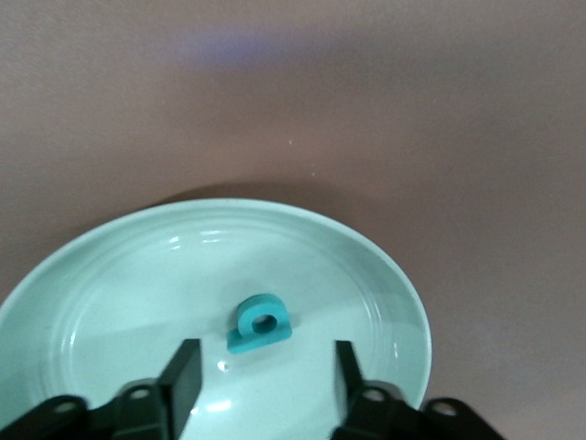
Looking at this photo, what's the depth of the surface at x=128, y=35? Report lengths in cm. 13.4 cm
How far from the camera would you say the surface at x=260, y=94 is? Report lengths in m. 0.149 m
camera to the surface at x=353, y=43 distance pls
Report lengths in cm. 14.8 cm
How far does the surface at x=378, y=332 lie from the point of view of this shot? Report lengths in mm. 193 mm
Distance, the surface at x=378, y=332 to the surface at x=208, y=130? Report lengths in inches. 5.0 in
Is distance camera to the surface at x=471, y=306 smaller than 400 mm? Yes
